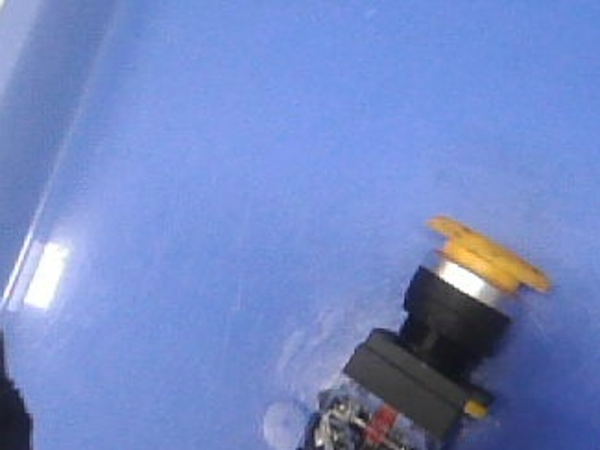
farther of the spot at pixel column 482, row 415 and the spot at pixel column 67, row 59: The spot at pixel column 67, row 59.
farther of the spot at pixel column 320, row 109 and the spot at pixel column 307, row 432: The spot at pixel column 320, row 109.
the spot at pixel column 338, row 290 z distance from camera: 11 inches.
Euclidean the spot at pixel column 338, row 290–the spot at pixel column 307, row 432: 2 inches.
